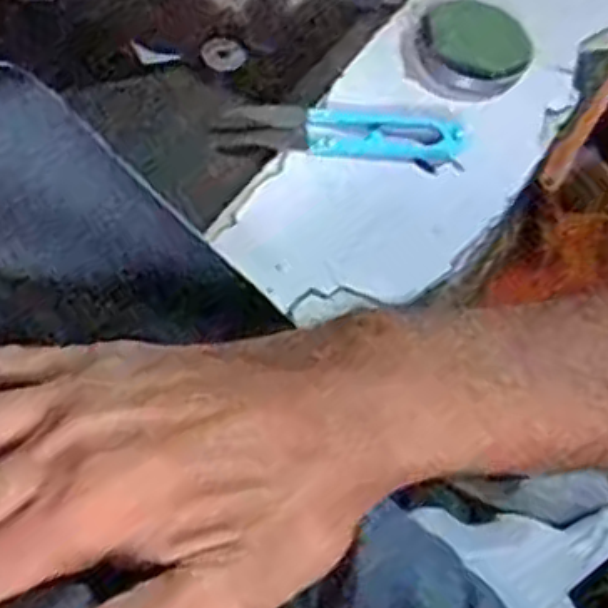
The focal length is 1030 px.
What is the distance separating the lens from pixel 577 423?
327 millimetres

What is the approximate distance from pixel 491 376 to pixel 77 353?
0.131 m

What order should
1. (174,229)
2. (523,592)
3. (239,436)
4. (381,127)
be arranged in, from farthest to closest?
(523,592)
(381,127)
(174,229)
(239,436)

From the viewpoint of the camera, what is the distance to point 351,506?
30.6 cm

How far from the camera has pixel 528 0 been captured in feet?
2.302

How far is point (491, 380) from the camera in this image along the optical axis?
1.047ft

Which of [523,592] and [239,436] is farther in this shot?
[523,592]

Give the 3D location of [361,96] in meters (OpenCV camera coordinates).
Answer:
(0.026, -0.095, 0.467)

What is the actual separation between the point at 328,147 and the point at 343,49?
82 mm

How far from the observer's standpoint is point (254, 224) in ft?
1.365

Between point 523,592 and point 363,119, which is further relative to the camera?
point 523,592

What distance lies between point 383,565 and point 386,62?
0.828 ft

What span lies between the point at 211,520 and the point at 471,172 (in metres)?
0.227

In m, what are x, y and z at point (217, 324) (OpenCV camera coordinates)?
(-0.032, 0.008, 0.384)

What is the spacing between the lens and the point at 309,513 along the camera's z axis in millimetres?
299

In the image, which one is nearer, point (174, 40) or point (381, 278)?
point (381, 278)

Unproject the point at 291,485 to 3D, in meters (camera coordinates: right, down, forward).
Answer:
(-0.004, 0.051, 0.297)

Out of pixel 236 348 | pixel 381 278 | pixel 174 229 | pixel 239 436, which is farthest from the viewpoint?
pixel 381 278

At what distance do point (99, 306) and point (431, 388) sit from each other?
13.5 centimetres

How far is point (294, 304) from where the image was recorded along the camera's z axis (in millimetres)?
404

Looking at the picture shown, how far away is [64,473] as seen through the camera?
29.4cm

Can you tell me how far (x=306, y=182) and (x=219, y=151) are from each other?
0.144ft

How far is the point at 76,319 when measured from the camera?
0.383 meters
